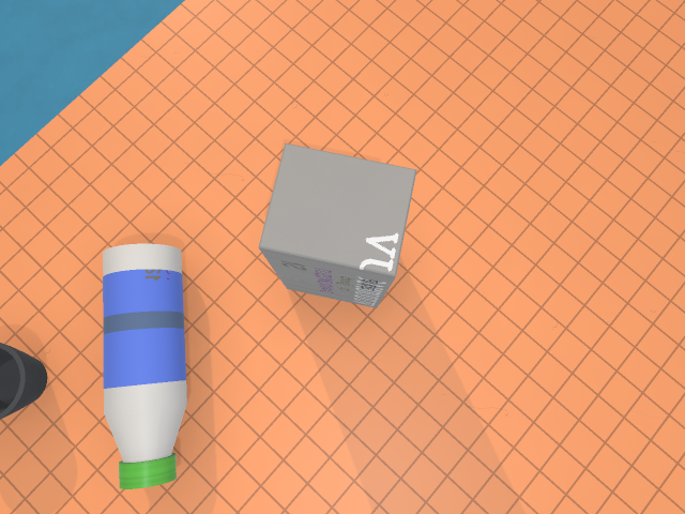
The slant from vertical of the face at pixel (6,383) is 90°.
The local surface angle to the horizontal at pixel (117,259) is 19°.
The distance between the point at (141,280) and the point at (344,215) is 13.7 cm.
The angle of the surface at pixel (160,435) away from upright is 43°.
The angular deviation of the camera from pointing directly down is 12°.
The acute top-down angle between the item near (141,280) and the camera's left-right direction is 84°.
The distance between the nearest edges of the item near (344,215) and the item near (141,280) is 6.1 cm.
